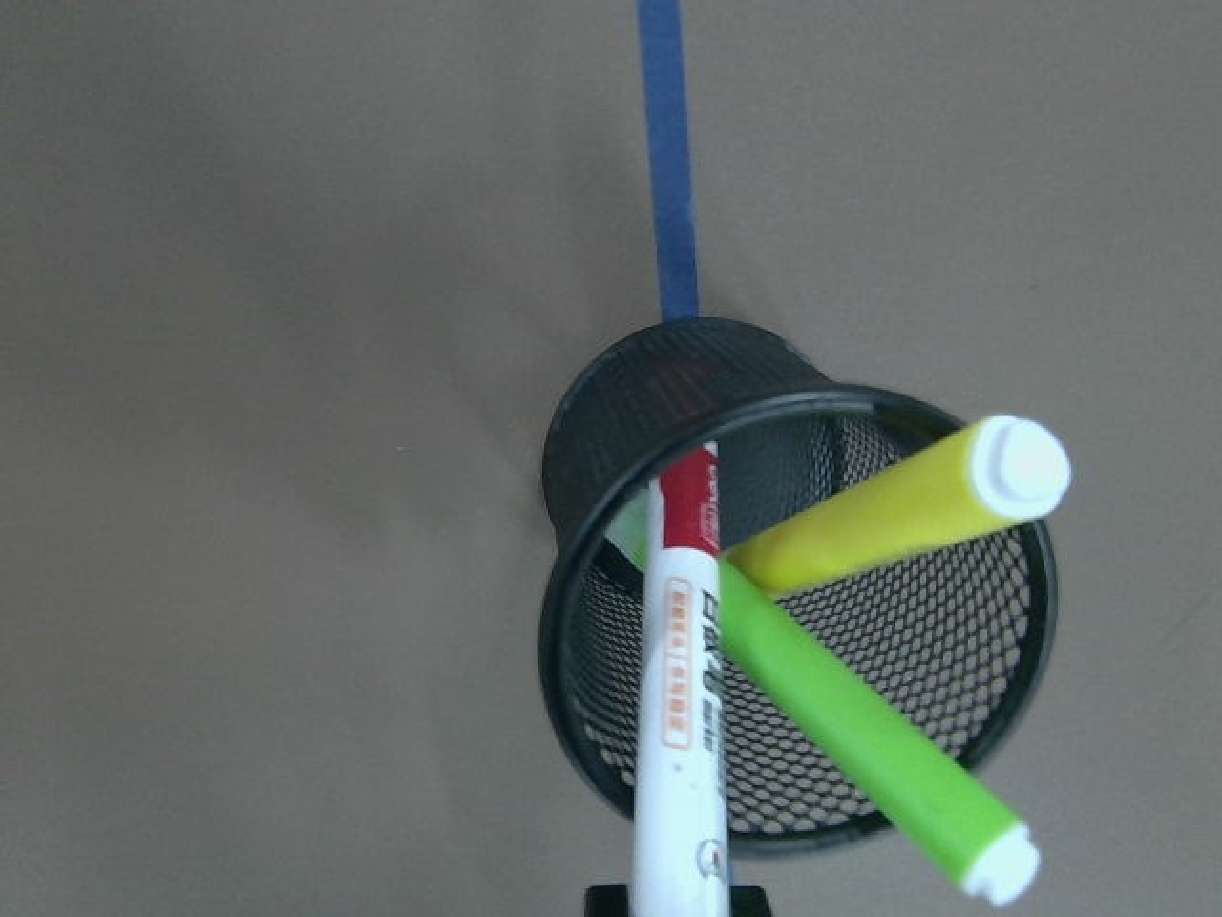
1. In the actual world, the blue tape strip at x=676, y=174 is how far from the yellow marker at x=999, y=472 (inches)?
about 4.9 inches
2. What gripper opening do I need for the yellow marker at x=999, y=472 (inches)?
about 0.6 inches
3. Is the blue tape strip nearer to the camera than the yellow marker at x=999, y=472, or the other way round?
the yellow marker
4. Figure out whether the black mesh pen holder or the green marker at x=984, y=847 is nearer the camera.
the green marker
